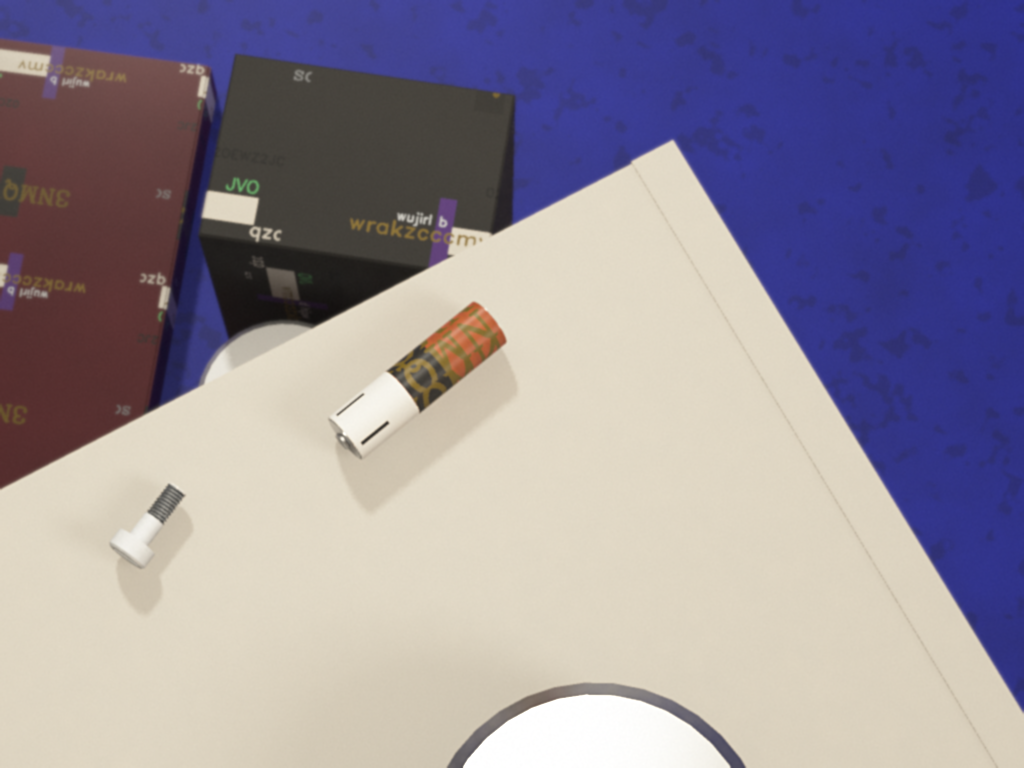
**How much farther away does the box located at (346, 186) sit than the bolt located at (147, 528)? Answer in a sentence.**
The offset in depth of the box located at (346, 186) relative to the bolt located at (147, 528) is 18.3 centimeters.

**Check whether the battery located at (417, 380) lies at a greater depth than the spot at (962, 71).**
Nope

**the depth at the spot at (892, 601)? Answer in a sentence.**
The depth of the spot at (892, 601) is 71.6 centimeters.

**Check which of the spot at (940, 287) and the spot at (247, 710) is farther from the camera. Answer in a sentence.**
Comparing the spot at (940, 287) with the spot at (247, 710), the object at greater depth is the spot at (940, 287).

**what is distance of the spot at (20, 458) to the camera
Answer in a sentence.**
The estimated depth of the spot at (20, 458) from the camera is 102.4 centimeters.

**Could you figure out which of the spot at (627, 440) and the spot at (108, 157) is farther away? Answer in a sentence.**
Ranking the spot at (627, 440) and the spot at (108, 157) by depth, the farther comes out as the spot at (108, 157).

